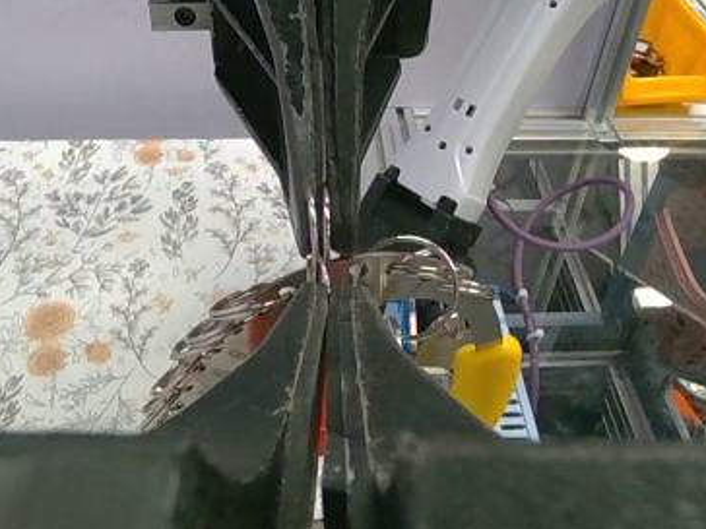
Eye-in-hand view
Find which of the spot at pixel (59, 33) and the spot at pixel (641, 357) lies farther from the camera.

the spot at pixel (59, 33)

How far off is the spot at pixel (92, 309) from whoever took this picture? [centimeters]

62.9 cm

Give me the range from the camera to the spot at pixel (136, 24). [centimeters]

74.7 cm

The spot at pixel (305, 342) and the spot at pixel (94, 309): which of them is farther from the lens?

the spot at pixel (94, 309)

